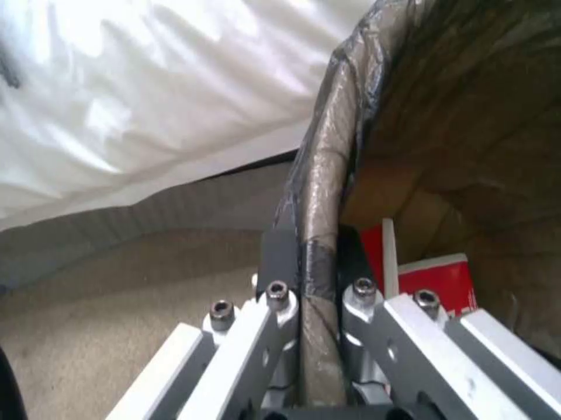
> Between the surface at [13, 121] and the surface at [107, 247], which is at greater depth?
surface at [107, 247]
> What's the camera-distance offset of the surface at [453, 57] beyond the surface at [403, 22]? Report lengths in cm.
3.3
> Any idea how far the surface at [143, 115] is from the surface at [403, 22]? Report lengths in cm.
32.8
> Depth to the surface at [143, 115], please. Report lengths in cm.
35.9
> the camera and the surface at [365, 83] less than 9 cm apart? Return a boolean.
false
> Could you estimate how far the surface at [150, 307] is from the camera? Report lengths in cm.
67.1
